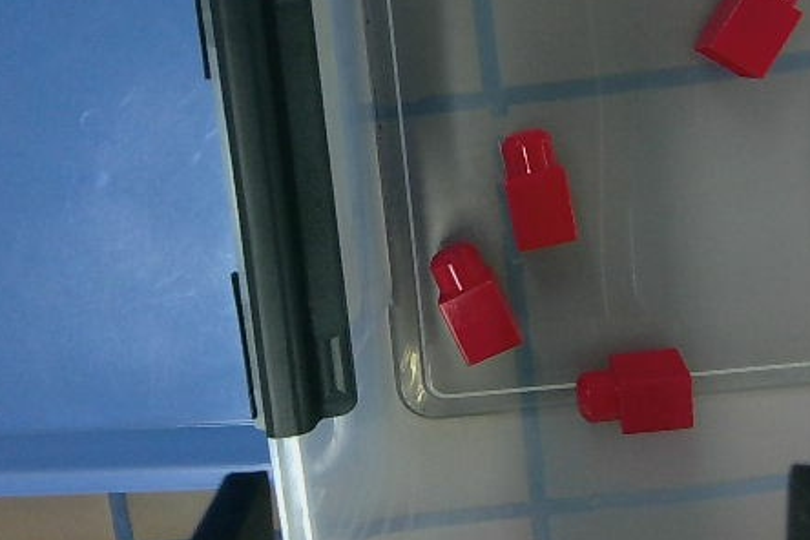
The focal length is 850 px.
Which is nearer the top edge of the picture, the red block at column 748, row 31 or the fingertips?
the red block at column 748, row 31
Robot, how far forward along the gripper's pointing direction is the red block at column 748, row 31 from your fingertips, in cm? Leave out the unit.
25.7
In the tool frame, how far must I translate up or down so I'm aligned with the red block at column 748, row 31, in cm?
up by 10.1
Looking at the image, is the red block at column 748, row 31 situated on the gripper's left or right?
right
